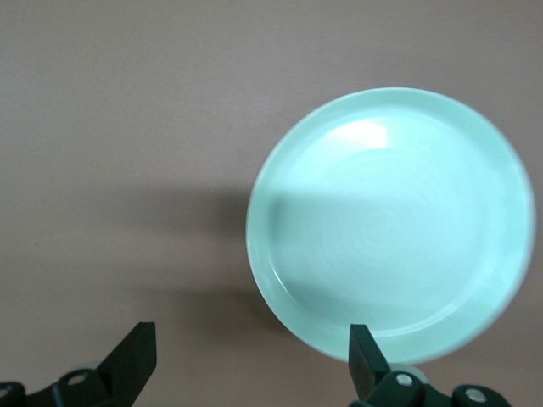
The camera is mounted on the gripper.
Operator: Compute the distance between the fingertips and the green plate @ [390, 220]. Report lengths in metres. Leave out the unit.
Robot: 0.124
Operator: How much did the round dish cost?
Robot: The photo doesn't show its price, so I can't tell.
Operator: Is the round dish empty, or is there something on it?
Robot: It is empty, with only light and shadow falling on it.
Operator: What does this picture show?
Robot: A shiny, pale turquoise round plate rests on a plain greyish-brown surface, with two black gripper fingers at the bottom edge.
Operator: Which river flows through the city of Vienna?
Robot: The Danube
